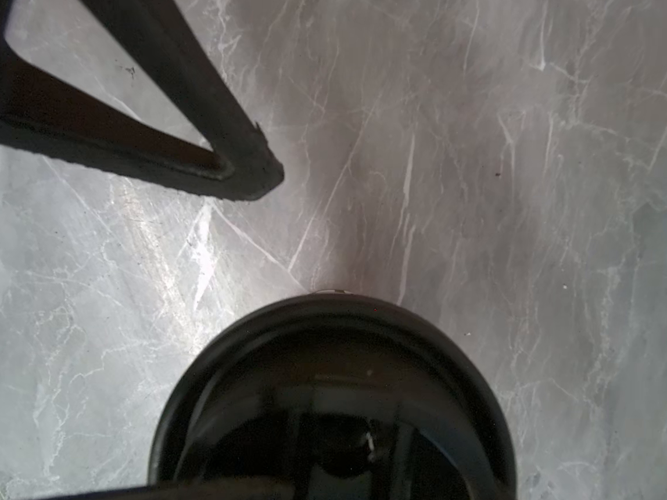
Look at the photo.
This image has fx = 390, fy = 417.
Q1. With the spot at pixel column 85, row 155 as zero, what's the depth of the spot at pixel column 547, row 100?
A) 1.2 inches
B) 0.7 inches
C) 2.2 inches
D) 3.8 inches
A1. D

Q2. So how far away from us is the spot at pixel column 133, row 168 in this picture?
A) 36.7 inches
B) 17.3 inches
C) 8.2 inches
D) 3.9 inches
A2. D

Q3. what depth is the black sip lid near column 332, row 448 at
A) 3.1 inches
B) 6.3 inches
C) 1.5 inches
A3. A

